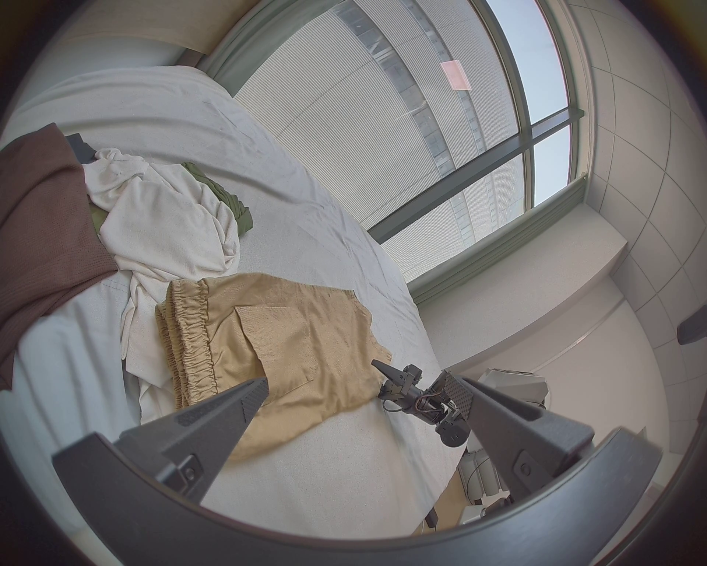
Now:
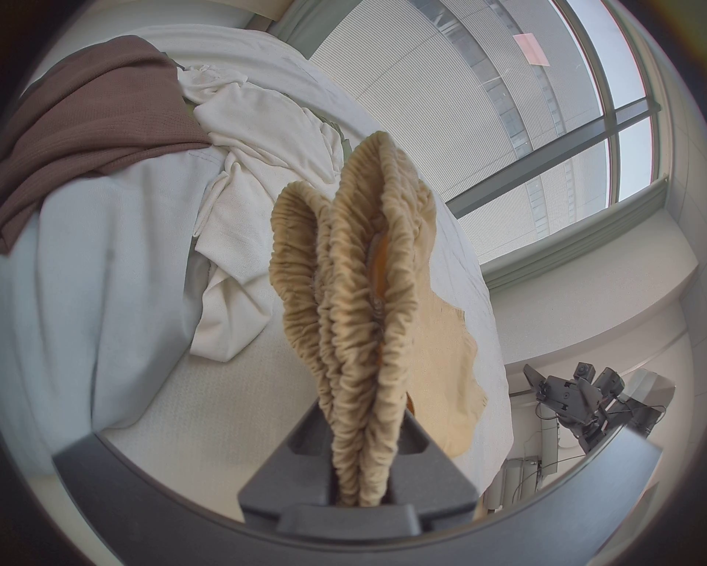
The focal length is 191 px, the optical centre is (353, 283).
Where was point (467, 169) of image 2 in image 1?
[390, 195]
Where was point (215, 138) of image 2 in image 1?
[119, 262]
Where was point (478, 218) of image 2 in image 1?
[403, 239]
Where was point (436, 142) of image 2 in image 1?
[358, 173]
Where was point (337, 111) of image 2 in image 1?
[248, 165]
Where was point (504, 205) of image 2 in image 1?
[427, 225]
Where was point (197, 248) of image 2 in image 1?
[126, 369]
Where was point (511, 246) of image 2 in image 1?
[438, 260]
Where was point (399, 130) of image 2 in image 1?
[323, 164]
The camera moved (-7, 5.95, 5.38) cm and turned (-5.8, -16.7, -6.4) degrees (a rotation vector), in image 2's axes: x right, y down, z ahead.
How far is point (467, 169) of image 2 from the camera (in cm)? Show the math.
Same point in image 1: (390, 195)
Lens distortion: too large to triangulate
Depth by eye ≈ 108.5 cm
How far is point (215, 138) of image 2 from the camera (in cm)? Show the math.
Same point in image 1: (119, 262)
Lens distortion: too large to triangulate
Depth by eye ≈ 10.7 cm
